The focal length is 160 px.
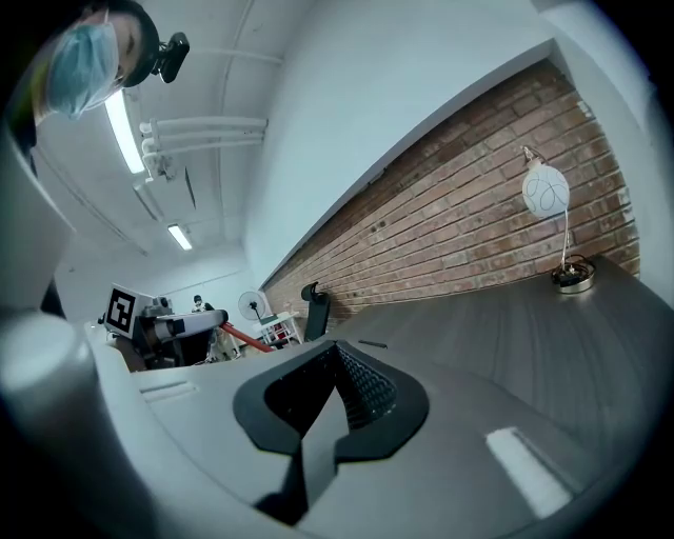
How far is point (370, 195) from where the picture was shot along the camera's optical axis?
0.835 meters

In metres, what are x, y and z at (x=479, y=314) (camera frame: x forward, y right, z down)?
(0.387, 0.441, 0.161)

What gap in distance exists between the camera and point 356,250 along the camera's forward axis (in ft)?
3.395

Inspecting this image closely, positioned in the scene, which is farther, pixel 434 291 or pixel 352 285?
pixel 352 285

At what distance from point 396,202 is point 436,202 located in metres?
0.198

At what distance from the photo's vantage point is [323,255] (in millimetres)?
1344

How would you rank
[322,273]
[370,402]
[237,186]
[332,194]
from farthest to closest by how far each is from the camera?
[237,186], [322,273], [332,194], [370,402]

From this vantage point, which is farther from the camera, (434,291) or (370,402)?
(434,291)

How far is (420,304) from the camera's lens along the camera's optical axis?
27.34 inches

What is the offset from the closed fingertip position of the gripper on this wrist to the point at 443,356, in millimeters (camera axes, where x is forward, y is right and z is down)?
(212, 268, 180)

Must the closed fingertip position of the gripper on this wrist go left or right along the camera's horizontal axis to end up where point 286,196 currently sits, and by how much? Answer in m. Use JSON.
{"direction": "left", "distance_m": 0.446}

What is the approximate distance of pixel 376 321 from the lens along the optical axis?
0.739 m

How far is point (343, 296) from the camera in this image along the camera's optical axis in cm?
128.5

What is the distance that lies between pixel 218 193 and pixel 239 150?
107.0 cm

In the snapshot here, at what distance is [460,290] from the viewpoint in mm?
590

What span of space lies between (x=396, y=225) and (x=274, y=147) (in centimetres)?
140.4

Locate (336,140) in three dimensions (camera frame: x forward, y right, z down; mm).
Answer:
(724, -11, -651)

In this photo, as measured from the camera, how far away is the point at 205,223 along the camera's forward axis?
9.387 ft

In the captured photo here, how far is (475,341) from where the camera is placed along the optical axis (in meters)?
0.299

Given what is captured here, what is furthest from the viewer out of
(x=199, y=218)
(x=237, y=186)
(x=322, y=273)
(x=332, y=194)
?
(x=199, y=218)

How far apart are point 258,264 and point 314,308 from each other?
215.5 centimetres

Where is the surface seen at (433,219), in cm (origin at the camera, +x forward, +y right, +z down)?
(61.8, 41.1, -18.8)

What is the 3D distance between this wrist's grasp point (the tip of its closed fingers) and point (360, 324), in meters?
0.730

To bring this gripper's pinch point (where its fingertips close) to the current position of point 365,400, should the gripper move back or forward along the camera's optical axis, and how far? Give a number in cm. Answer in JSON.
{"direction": "back", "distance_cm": 3.9}

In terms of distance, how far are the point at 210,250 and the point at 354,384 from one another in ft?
16.358

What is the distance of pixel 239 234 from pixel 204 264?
4.113ft

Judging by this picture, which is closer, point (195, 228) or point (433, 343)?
point (433, 343)
